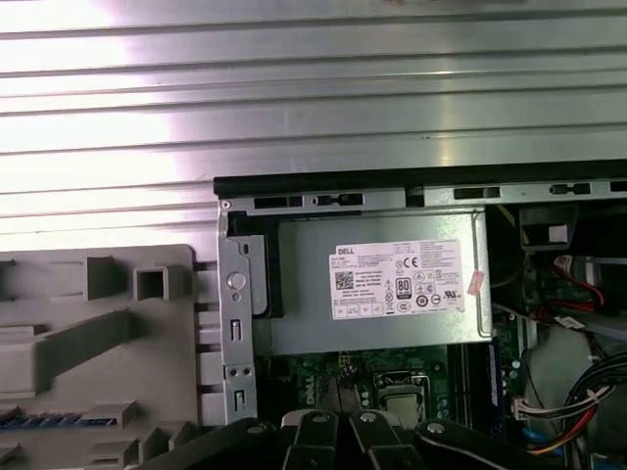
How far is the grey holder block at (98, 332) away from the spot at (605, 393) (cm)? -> 42
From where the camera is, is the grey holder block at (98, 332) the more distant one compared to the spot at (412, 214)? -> yep
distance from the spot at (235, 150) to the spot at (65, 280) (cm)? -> 20
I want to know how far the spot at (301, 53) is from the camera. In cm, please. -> 38
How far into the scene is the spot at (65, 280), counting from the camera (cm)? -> 37
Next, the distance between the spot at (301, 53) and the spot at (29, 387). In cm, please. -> 35
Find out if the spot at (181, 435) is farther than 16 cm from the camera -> yep
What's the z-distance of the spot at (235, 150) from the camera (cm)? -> 38
